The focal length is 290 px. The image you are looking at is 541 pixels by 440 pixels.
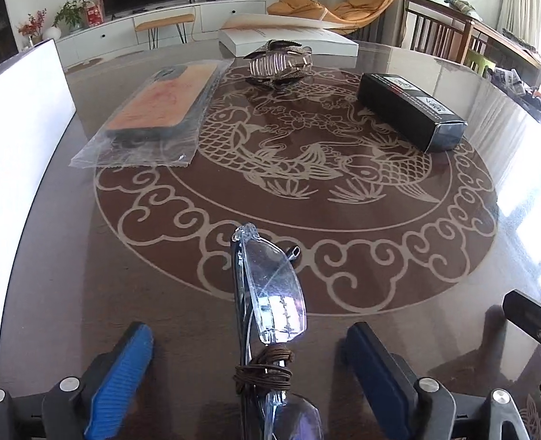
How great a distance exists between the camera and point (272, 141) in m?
0.211

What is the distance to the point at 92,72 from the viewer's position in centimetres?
37.1

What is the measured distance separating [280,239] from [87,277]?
0.108 meters

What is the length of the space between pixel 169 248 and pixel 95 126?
18.6 cm

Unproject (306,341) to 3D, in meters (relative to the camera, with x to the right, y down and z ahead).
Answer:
(0.016, 0.052, 0.115)

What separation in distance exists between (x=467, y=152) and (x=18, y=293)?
0.390 m

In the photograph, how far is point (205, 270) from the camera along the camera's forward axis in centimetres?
13.6

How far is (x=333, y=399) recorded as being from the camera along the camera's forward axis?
0.323 ft

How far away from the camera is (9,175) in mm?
135

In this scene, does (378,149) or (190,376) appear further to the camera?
(378,149)

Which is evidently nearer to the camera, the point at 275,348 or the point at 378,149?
the point at 275,348

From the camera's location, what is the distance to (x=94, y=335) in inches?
4.25

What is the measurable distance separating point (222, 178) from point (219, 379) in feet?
0.398

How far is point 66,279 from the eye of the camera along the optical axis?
12.6 centimetres

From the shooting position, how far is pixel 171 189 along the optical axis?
0.568 feet

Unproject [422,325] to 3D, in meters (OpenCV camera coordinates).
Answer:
(0.077, 0.050, 0.121)

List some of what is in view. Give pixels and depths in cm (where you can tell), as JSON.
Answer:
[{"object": "worktop", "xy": [415, 336], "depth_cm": 11.7}, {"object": "folded glasses", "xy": [277, 345]}]

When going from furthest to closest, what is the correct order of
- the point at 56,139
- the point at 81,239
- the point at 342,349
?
the point at 56,139, the point at 81,239, the point at 342,349
